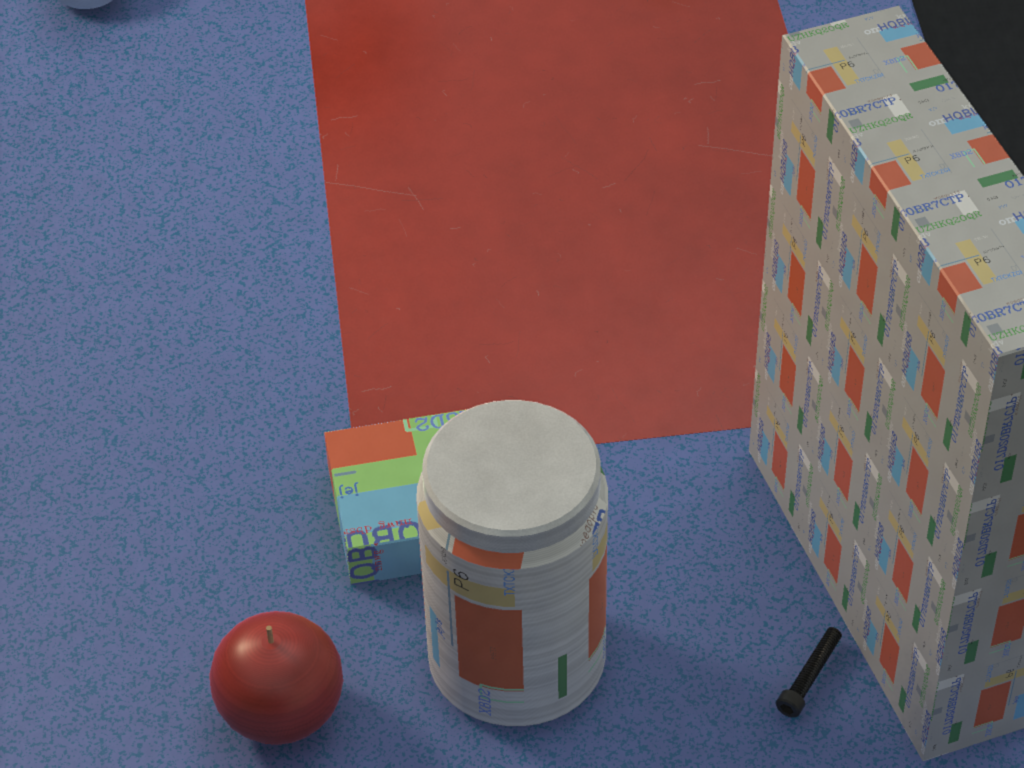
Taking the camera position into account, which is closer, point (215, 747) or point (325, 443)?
point (215, 747)

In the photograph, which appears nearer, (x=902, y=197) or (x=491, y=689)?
(x=902, y=197)

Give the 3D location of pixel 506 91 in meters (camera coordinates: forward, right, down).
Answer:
(1.440, -0.003, -0.170)

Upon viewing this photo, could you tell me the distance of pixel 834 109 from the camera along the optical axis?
3.342 feet

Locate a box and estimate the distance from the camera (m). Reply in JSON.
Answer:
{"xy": [899, 370], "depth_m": 1.026}

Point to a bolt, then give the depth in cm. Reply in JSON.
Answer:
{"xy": [808, 675], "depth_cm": 115.0}

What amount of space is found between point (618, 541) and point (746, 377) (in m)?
0.13

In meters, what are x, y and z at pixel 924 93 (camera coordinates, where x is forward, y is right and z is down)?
(1.024, 0.170, -0.120)

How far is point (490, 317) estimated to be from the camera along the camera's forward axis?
1319 millimetres

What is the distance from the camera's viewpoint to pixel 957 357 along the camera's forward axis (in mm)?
963

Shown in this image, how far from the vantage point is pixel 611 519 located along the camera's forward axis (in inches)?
48.27

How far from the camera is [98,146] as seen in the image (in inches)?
55.72

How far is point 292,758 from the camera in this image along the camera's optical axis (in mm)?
1136

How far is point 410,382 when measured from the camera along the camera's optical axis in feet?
4.23

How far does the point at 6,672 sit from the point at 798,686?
371 mm

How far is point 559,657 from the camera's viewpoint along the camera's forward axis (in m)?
1.11

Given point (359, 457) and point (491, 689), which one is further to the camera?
point (359, 457)

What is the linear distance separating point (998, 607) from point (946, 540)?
4.9 centimetres

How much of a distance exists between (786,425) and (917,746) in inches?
6.47
